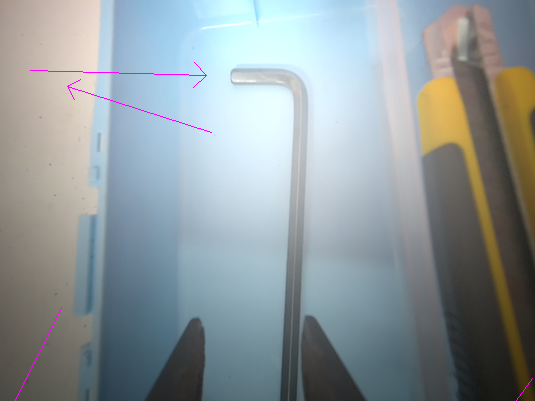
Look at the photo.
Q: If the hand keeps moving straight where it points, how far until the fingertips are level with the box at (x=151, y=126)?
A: 7 centimetres
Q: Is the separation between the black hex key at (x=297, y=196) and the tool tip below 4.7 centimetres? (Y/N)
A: N
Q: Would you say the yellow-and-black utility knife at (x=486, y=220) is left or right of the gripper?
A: right
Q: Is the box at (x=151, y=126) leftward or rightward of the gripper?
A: left
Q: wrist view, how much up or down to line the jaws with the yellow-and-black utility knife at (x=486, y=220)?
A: 4 centimetres up
